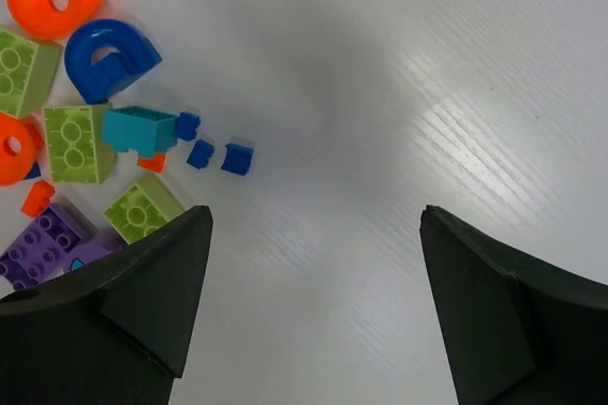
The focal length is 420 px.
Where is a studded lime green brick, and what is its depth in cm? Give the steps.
Location: (16, 72)
Edge pixels: (2, 110), (25, 39)
Span in the image = sqrt((25 - 2)**2 + (110 - 39)**2) = 75 px
Physical span ~ 4.5 cm
Depth = focal length * physical span / span in the image = 420 * 4.5 / 75 = 25.2 cm
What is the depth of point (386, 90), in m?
0.25
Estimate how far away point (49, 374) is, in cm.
6.1
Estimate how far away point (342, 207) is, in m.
0.26
